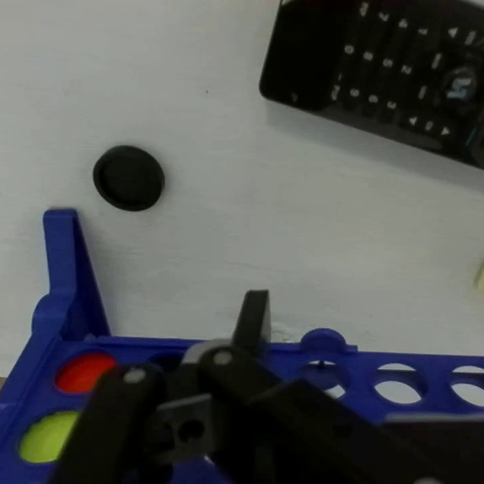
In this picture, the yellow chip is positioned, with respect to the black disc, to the left.
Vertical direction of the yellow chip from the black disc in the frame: down
